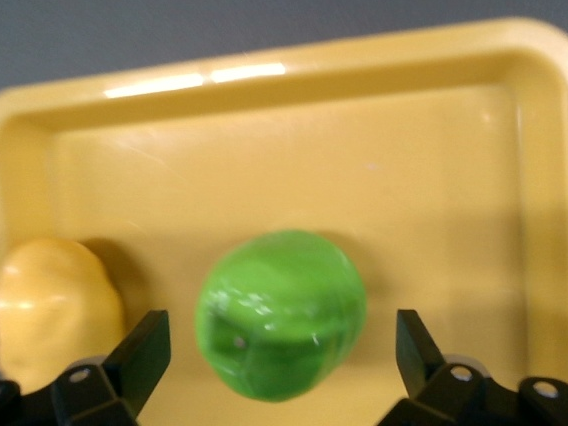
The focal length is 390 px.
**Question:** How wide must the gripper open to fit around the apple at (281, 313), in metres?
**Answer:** Approx. 0.076 m

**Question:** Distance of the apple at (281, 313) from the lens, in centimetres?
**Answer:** Approx. 15.2 cm

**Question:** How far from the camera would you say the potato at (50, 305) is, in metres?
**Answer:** Approx. 0.192 m

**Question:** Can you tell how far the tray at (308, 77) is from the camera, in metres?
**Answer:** Approx. 0.196 m

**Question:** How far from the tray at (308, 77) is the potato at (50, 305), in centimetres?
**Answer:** Approx. 17.3 cm

